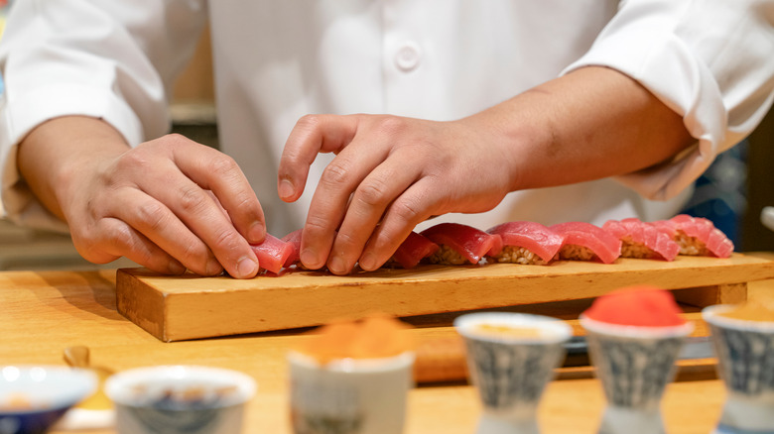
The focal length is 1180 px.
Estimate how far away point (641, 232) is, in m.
0.747
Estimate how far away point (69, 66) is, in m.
0.821
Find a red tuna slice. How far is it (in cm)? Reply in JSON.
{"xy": [529, 238], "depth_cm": 71.6}
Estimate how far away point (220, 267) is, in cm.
66.5
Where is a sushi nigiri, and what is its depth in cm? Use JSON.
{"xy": [459, 244], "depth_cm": 70.8}
